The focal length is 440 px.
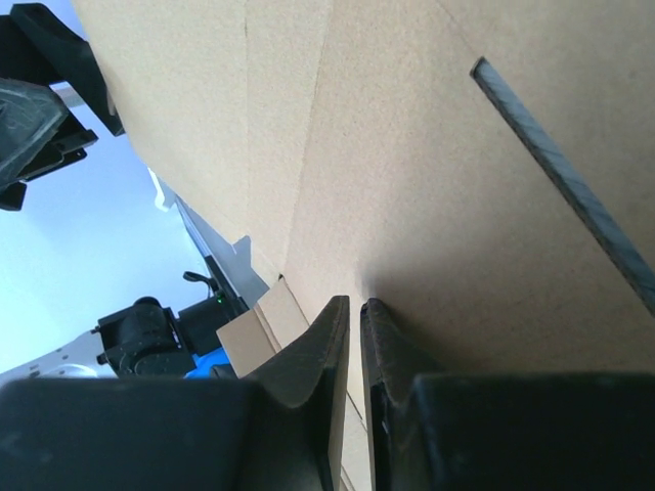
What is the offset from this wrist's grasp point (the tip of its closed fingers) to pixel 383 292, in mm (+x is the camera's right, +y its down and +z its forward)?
(8, -6, -17)

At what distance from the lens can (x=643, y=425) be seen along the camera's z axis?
2.9cm

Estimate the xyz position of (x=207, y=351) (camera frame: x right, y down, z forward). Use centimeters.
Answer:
(-13.9, 12.4, 52.8)

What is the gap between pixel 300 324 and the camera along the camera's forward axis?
24.1 cm

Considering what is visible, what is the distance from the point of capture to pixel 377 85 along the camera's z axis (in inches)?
3.55

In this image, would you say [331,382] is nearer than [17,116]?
Yes

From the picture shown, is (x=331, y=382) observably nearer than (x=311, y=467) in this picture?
No

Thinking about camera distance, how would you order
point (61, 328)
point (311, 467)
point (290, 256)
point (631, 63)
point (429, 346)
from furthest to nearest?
point (61, 328), point (290, 256), point (429, 346), point (311, 467), point (631, 63)

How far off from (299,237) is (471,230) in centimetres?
10.8

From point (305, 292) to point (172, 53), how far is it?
0.125 metres

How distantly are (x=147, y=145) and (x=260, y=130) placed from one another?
19.2 cm

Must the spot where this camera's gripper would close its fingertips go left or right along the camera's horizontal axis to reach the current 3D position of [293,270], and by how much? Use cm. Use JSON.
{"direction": "left", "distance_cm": 2.5}

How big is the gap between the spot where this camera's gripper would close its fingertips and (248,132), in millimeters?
80

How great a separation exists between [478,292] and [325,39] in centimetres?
6.5

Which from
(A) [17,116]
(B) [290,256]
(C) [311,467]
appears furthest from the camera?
(A) [17,116]

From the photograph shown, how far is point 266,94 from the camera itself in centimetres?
14.4

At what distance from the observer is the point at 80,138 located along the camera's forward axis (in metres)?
0.322

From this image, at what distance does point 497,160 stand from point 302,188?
9.3 centimetres

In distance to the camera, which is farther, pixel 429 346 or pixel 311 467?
pixel 429 346

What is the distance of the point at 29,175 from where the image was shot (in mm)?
285

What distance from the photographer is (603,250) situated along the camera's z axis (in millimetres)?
58

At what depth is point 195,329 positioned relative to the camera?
52.7cm

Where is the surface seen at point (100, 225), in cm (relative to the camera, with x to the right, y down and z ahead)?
(-35.7, -3.1, 73.0)

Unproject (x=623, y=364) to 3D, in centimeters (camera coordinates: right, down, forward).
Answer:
(4.4, 1.8, 6.2)

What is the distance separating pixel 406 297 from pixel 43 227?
0.723 metres

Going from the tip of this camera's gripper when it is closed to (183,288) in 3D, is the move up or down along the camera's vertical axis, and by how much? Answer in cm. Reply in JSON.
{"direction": "down", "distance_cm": 6.3}

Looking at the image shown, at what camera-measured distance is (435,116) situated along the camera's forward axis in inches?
3.08
